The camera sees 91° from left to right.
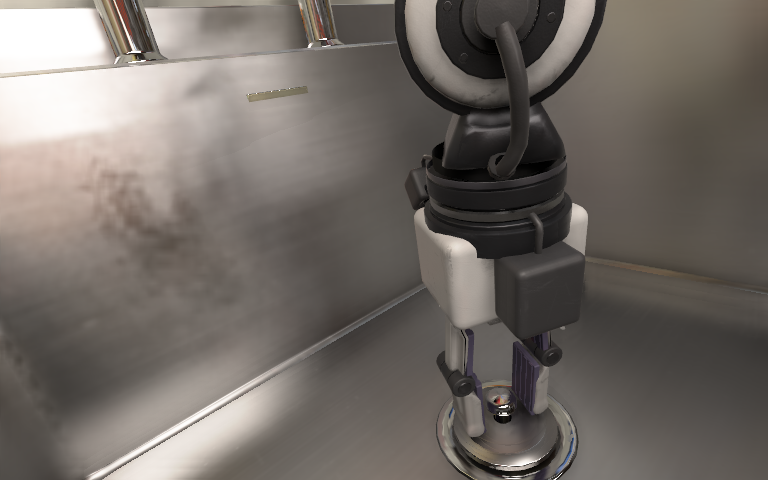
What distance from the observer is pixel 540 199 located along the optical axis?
155mm

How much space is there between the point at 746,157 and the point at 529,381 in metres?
0.281

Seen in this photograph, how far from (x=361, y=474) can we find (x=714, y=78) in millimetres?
420

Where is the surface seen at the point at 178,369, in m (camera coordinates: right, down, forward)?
(-0.170, 0.107, 0.313)

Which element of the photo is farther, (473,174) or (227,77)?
(227,77)

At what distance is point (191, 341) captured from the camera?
317 mm

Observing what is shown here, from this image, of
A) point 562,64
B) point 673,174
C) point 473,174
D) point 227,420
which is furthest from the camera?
point 673,174

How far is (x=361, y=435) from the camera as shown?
27.4 centimetres

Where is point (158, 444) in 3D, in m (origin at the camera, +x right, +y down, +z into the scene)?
(-0.182, 0.165, 0.305)

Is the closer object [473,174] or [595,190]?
[473,174]

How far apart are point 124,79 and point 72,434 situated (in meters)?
0.259

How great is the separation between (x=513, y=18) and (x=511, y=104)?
0.024 m

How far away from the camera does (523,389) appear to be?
0.249 metres

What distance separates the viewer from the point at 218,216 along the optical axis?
319 mm

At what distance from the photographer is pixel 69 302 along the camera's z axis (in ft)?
0.871

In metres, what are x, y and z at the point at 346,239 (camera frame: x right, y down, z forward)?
(-0.040, -0.001, 0.399)

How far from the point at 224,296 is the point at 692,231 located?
44.3 centimetres

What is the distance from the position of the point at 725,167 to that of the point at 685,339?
6.25 inches

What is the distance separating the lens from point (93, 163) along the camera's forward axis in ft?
0.870

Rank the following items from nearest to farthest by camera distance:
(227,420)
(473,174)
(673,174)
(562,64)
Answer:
(562,64), (473,174), (227,420), (673,174)

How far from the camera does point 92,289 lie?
273 mm

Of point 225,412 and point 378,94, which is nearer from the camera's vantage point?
point 225,412

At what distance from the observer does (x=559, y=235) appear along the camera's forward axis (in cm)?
16.4
